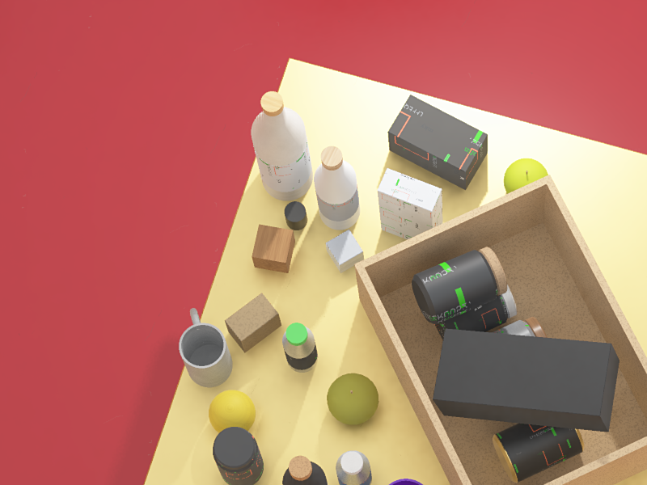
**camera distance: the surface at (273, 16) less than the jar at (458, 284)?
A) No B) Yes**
A) No

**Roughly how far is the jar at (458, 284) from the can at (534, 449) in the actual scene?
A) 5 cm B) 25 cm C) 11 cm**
B) 25 cm

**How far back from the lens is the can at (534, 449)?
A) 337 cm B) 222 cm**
A) 337 cm

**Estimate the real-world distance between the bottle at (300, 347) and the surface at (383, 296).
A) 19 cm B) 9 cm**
A) 19 cm

